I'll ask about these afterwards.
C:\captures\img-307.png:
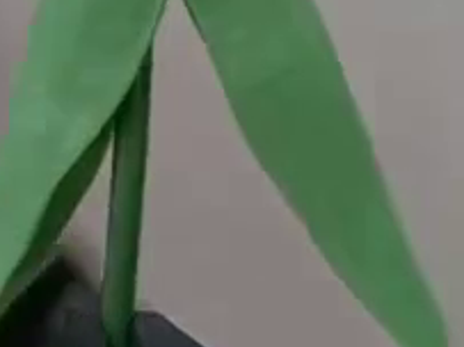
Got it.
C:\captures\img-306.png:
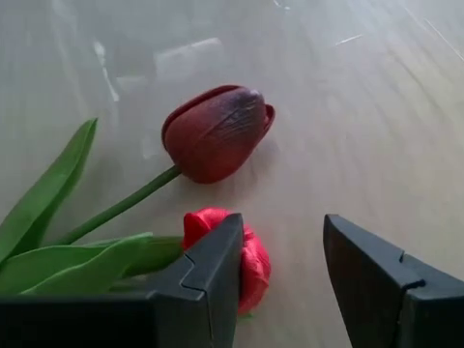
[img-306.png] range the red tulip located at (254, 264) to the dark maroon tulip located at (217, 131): 1.9 in
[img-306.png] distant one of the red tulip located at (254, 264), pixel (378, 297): The red tulip located at (254, 264)
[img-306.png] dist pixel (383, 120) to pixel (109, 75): 5.5 in
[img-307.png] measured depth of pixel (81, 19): 3.5 in
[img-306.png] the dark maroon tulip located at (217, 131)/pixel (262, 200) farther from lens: Pixel (262, 200)
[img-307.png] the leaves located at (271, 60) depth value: 3.6 in
